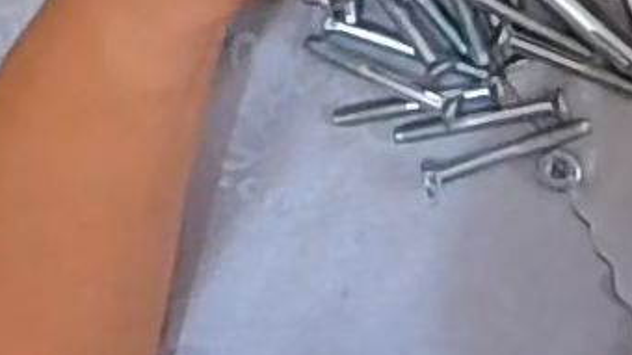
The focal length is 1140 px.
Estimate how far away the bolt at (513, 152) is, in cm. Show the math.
Edge pixels: (423, 184), (588, 120)
True size ≈ 5.7 cm
Size in the image = √((588 - 423)² + (184 - 120)²) = 177 px
Distance = focal length · true size / size in the image = 1140 · 5.7 / 177 = 36.7 cm
